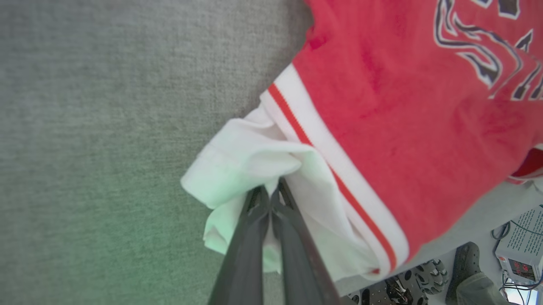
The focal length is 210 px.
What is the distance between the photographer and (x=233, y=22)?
7.9 cm

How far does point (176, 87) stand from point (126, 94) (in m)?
0.02

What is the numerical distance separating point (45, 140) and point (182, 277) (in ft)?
0.26

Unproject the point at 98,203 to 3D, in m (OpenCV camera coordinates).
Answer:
(-0.065, 0.021, 0.077)

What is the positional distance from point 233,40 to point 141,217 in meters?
0.08

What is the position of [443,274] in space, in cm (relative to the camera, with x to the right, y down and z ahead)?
(37.8, 27.9, 43.5)

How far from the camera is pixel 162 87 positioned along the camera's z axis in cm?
7.5

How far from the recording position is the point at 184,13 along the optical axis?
2.90 inches

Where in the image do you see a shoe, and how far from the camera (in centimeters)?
[466,254], 73.7 centimeters

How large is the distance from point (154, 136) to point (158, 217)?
0.03 meters

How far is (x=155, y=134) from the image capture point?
0.08 metres

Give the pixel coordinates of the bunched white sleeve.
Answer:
(250, 156)

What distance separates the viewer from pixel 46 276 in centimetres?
7.6

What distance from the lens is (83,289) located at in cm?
8.3

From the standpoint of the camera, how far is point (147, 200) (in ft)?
0.27

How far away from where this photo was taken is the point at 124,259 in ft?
0.28
